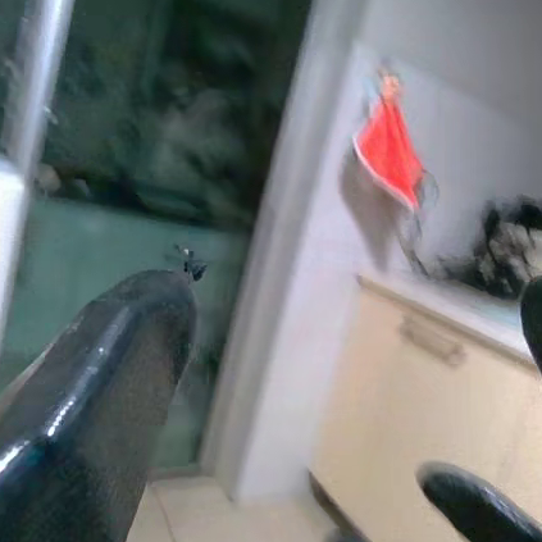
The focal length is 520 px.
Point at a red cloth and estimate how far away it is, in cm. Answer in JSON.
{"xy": [383, 147], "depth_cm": 116.9}
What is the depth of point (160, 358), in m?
0.083
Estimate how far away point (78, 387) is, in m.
0.062
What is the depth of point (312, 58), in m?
1.168
